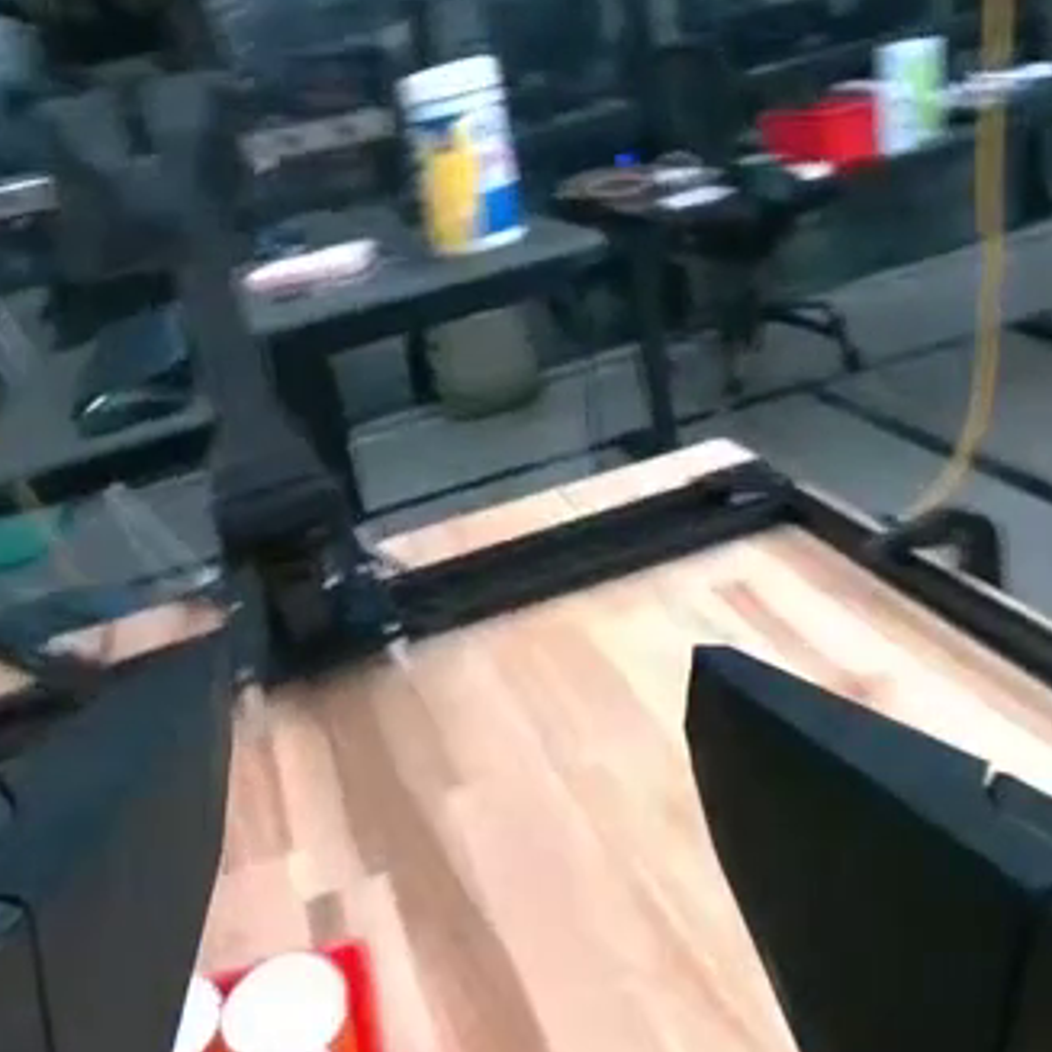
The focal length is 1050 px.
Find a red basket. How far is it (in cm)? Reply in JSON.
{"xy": [825, 133], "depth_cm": 235.5}
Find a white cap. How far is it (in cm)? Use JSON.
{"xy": [287, 1002], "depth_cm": 38.8}
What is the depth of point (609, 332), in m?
3.822
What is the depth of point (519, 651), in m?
0.707
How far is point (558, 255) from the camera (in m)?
1.217
